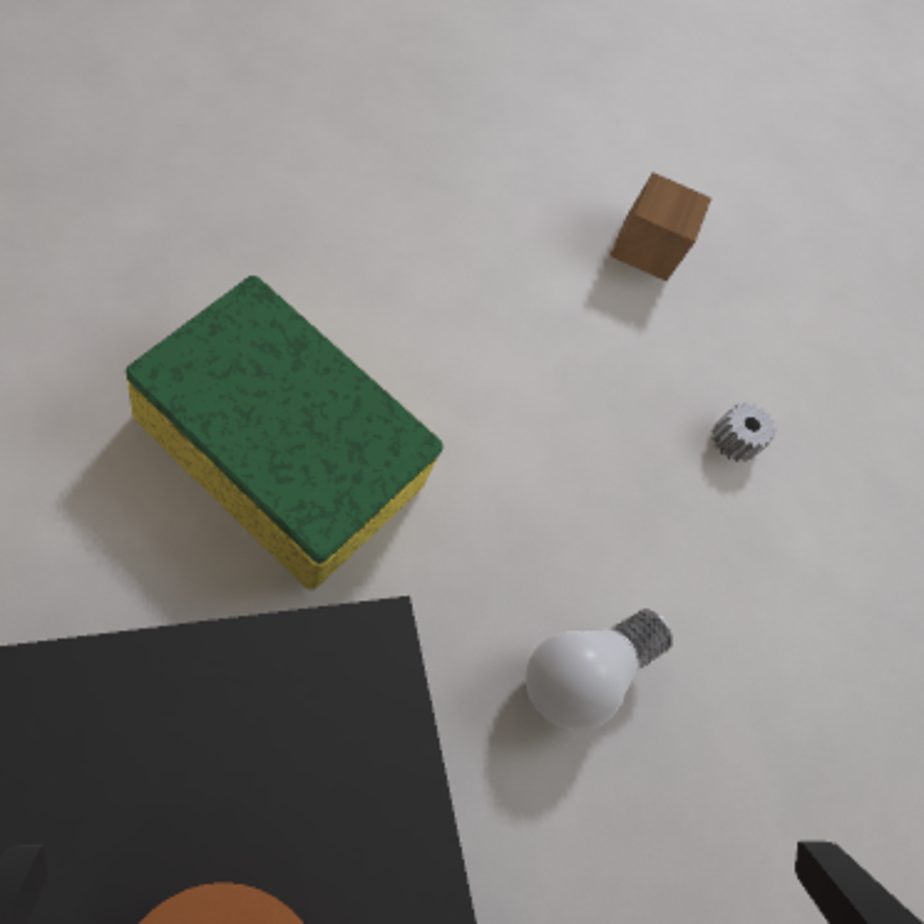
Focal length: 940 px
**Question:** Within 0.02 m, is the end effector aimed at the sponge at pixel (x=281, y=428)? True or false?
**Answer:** false

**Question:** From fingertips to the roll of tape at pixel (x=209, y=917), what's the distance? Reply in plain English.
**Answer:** The gap between the jaw tips and the roll of tape is about 0.147 m.

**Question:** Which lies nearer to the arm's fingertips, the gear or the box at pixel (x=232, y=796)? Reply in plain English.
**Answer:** The hand is nearer to either the gear or the box at pixel (x=232, y=796), and that one is the box.

